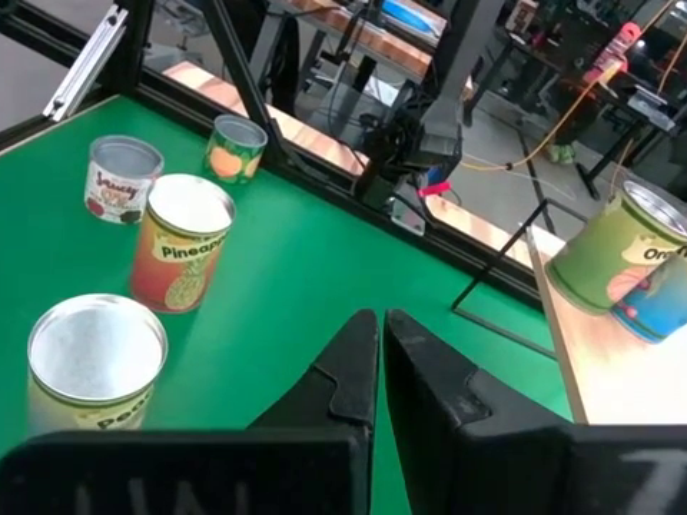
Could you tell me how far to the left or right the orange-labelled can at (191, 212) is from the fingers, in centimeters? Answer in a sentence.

To line the gripper up with the orange-labelled can at (191, 212), it needs to move 12.6 cm left.

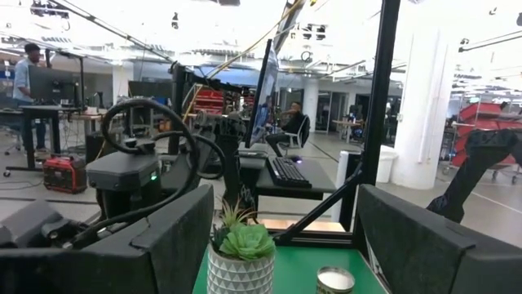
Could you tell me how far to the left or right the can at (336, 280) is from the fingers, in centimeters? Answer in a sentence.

To line the gripper up with the can at (336, 280), it needs to move 11.9 cm right.

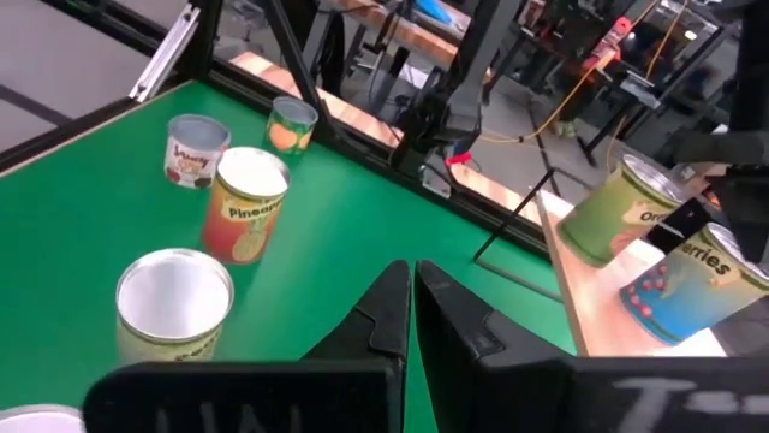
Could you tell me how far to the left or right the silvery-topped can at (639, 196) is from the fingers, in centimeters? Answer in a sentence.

To line the gripper up with the silvery-topped can at (639, 196), it needs to move 23.0 cm right.

